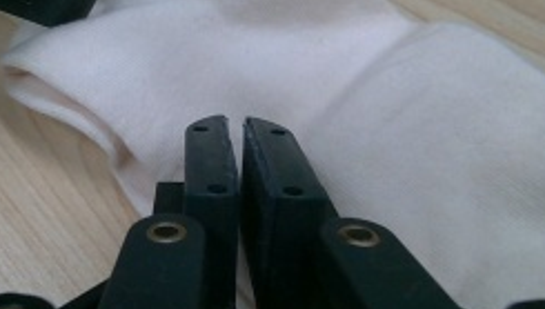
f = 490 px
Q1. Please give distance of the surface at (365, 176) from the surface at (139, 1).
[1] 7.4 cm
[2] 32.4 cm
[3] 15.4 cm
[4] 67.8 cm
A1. 1

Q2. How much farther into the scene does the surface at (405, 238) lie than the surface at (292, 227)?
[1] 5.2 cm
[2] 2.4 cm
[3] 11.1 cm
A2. 2

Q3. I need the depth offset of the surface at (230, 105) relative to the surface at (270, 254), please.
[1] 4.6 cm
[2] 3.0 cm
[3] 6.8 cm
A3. 2

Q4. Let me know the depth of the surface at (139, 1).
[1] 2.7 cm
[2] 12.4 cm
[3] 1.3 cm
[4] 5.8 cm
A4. 2

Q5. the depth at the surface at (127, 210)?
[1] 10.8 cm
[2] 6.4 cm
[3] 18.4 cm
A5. 1

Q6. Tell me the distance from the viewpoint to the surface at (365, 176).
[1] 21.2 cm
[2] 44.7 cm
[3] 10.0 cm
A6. 3

